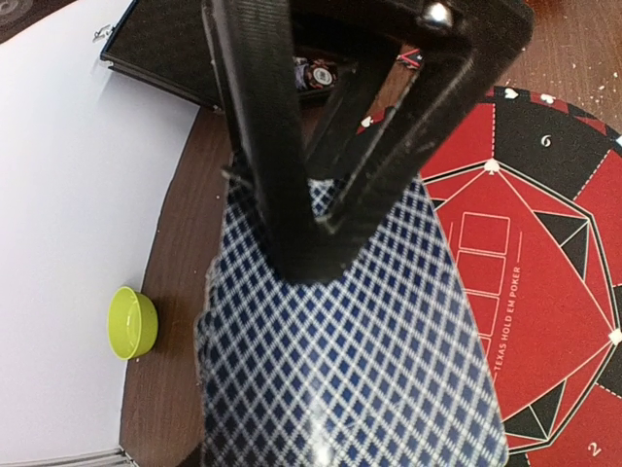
Need the farther of point <551, 12> and point <246, 119> from the camera.
Answer: point <551, 12>
Need the farther of point <157, 435> and point <457, 414> from the camera.
Answer: point <157, 435>
Need the farther of point <175, 169> and point <85, 127> from the camera.
Answer: point <175, 169>
what depth is point <573, 344> at
Measure in mm.
Answer: 217
How far does point <551, 12> sit from point <573, 344>, in mm?
Answer: 399
